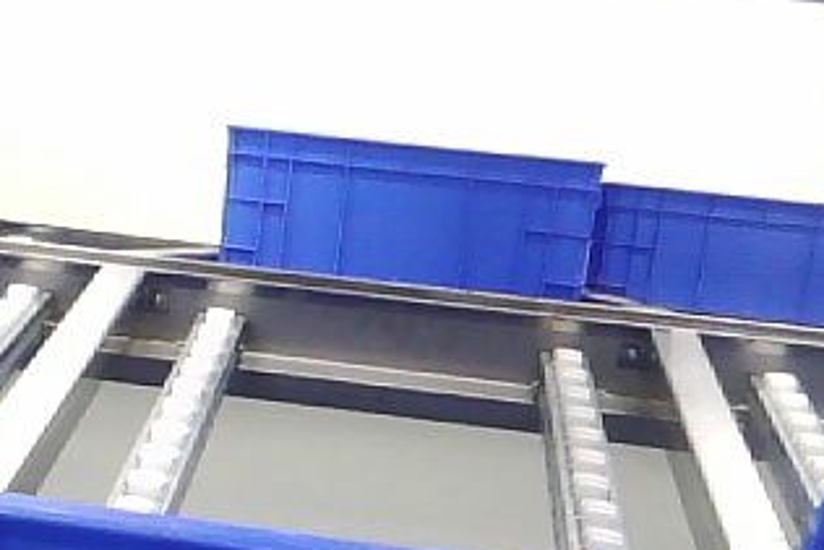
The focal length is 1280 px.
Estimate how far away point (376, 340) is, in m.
1.140
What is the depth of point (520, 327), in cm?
112.2
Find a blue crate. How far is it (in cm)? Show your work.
Position in the image: (314, 202)
Edges: (227, 195), (590, 232)
Size in the image = sqrt((590 - 227)^2 + (232 - 195)^2) = 365 px
Real size: about 42.0 cm
Depth = focal length * real size / size in the image = 1280 * 42.0 / 365 = 147.3 cm
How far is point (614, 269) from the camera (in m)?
1.797
